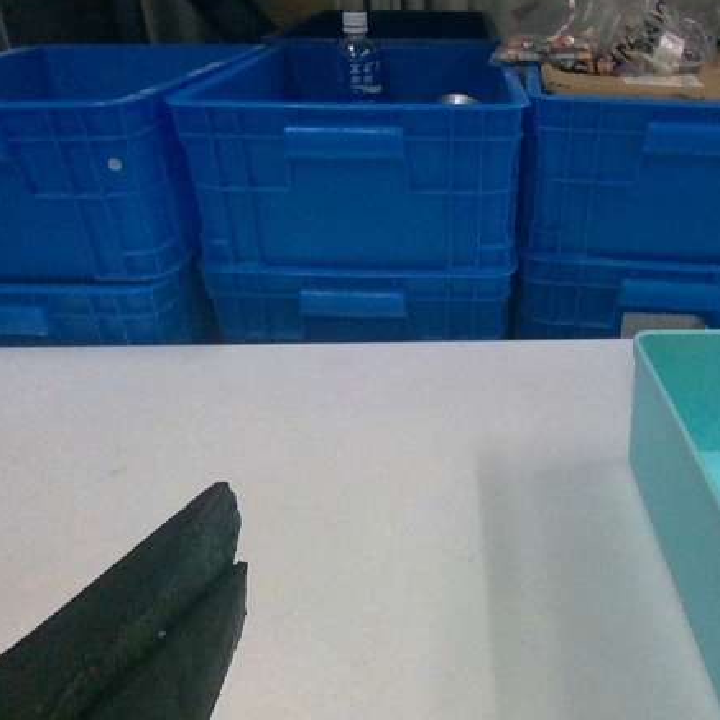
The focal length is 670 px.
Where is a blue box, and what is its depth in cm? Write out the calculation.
Pixel: (313, 181)
Edge pixels: (187, 152), (517, 157)
Size in the image = sqrt((517 - 187)^2 + (157 - 152)^2) = 330 px
Real size ≈ 29.2 cm
Depth = focal length * real size / size in the image = 670 * 29.2 / 330 = 59.3 cm
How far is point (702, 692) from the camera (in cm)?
33.1
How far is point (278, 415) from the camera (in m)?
0.532
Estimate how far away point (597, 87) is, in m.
0.699
